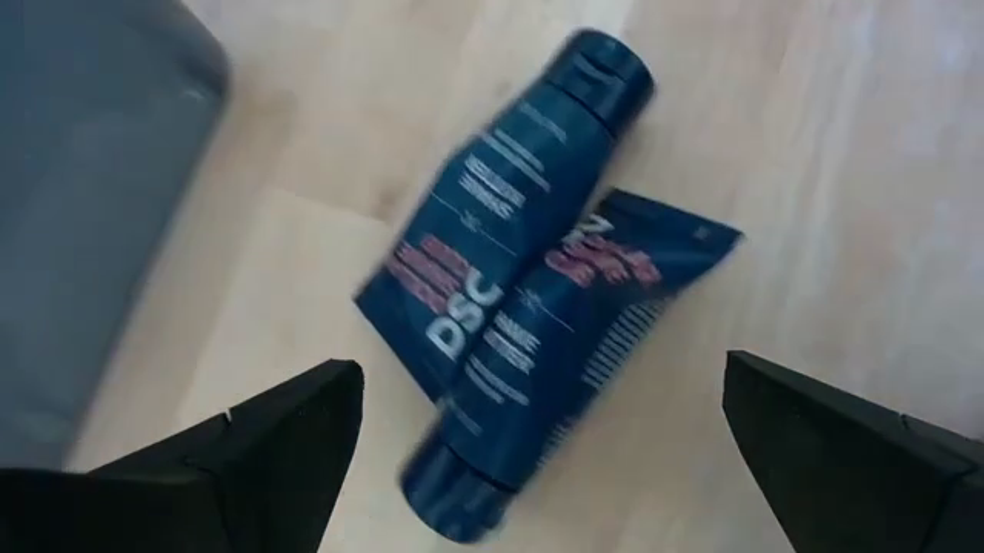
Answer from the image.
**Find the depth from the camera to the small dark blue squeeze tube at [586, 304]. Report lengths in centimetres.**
11.4

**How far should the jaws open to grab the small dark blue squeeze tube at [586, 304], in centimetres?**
3.3

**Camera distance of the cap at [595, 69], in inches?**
4.8

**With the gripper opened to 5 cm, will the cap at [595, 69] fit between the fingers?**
Yes

